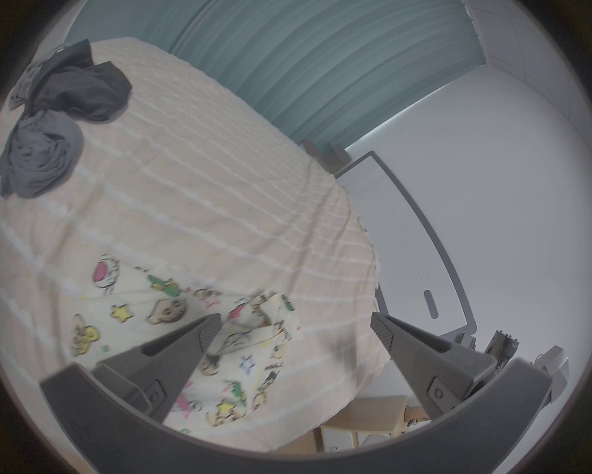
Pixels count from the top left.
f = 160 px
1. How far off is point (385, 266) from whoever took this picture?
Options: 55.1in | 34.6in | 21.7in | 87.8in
34.6in
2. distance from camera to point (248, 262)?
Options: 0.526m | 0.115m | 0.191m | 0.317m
0.317m
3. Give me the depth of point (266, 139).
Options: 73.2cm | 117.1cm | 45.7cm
73.2cm
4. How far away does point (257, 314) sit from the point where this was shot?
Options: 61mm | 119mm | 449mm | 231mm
231mm
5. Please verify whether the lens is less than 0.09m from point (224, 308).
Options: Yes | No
No
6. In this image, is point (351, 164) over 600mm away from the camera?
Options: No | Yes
Yes
